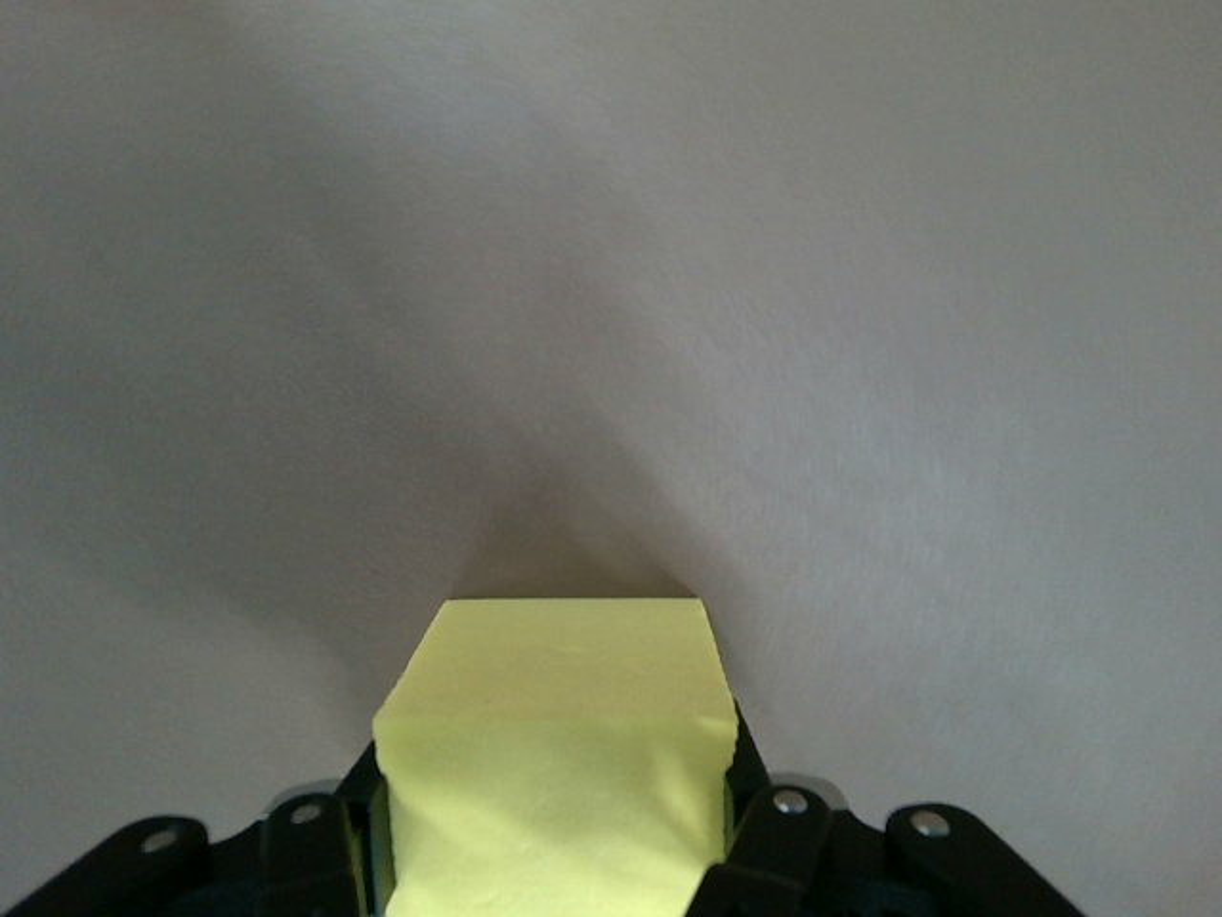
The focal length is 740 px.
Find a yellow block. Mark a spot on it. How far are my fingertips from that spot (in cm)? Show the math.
Where the fingertips would meet: pixel (567, 730), depth: about 16.4 cm
Yellow block: pixel (554, 734), depth: about 12.1 cm
Ahead = object depth - fingertip depth = 12.1 - 16.4 = -4.3 cm
Right of the fingertips: about 0.1 cm
Down from the fingertips: about -1.5 cm
Straight-line distance = sqrt(ahead^2 + right^2 + down^2) = sqrt((-4.3)^2 + 0.1^2 + (-1.5)^2) = 4.6 cm
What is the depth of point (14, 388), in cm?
17.1
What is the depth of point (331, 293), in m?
0.170
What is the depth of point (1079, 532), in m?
0.179
